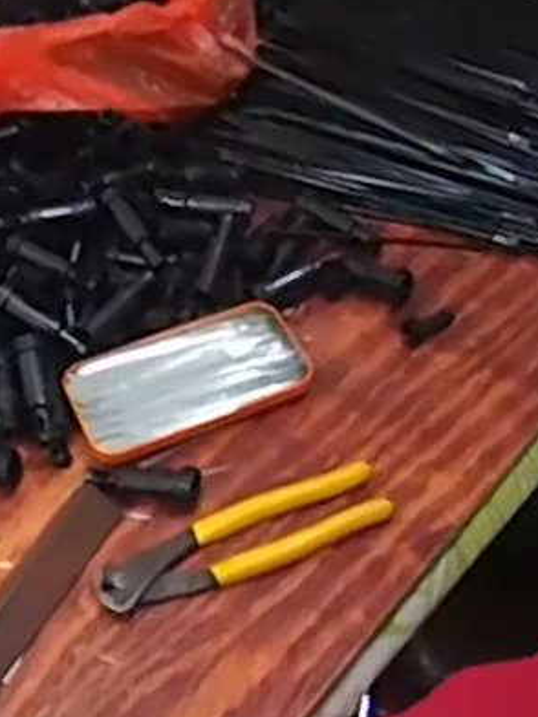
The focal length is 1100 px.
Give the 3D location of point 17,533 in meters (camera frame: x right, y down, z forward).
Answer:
(-0.143, 0.099, 0.622)

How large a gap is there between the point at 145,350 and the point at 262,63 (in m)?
0.30

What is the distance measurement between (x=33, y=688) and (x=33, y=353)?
0.20m

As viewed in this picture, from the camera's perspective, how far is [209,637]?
0.59 metres

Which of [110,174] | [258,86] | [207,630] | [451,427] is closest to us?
[207,630]

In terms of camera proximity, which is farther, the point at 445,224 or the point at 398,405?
the point at 445,224

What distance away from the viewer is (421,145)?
827mm

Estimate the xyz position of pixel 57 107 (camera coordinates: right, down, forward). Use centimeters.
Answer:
(-15.1, -18.1, 77.5)

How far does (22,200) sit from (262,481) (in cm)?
27.4

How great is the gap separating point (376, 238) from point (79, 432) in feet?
0.85

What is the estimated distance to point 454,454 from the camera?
65.7cm

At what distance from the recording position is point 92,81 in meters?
0.78

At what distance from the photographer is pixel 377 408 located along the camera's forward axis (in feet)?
2.25

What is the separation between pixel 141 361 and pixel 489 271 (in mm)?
252

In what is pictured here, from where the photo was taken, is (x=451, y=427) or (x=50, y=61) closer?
(x=451, y=427)

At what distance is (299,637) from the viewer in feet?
1.89

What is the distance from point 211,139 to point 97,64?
0.10 meters

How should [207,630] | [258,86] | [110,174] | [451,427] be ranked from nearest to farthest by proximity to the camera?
1. [207,630]
2. [451,427]
3. [110,174]
4. [258,86]

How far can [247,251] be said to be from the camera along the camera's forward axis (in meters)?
0.76

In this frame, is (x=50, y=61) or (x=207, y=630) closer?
(x=207, y=630)

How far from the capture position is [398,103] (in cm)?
85.1

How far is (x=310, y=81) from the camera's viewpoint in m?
0.87

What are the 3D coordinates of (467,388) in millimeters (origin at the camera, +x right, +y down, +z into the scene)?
(123, 18, 696)
